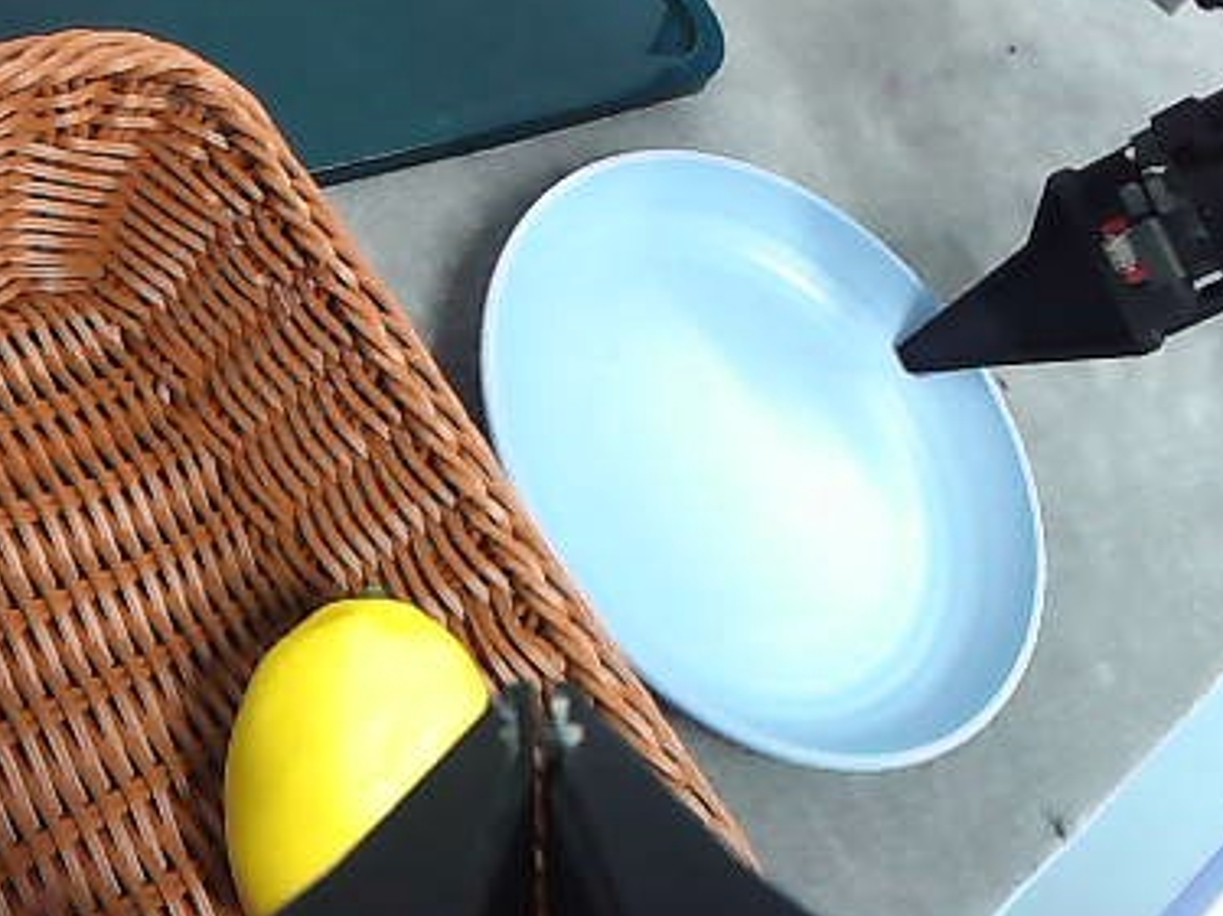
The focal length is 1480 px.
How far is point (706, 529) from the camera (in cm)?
44.2
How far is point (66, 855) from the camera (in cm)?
30.1
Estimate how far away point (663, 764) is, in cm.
31.5
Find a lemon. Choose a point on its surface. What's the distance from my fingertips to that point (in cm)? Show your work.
Where the fingertips would meet: at (539, 734), depth ≈ 13.3 cm
Lemon: at (347, 735), depth ≈ 28.6 cm
Forward = object depth − fingertip depth = 28.6 − 13.3 = 15.3 cm
Right of the fingertips ≈ -3.7 cm
Down from the fingertips ≈ 3.1 cm
Straight-line distance = √(forward² + right² + down²) = √(15.3² + (-3.7)² + 3.1²) = 16.0 cm
